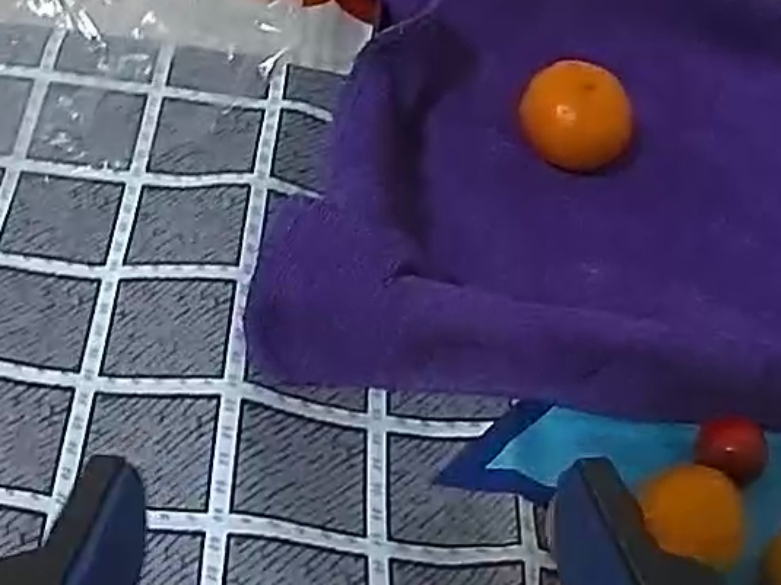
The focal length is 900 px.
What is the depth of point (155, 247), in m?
0.277
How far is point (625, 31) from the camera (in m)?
0.379
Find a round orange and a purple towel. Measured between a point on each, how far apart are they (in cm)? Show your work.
Round orange: at (571, 107), depth ~ 30.6 cm
Purple towel: at (774, 257), depth ~ 31.2 cm
Difference in the image plane ~ 9.7 cm
Depth difference = 31.2 - 30.6 = 0.6 cm
Distance = sqrt(difference in the image plane**2 + depth difference**2) = sqrt(9.7**2 + 0.6**2) = 9.7 cm
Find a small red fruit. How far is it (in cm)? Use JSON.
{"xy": [733, 442], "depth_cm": 24.0}
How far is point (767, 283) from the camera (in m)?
0.302
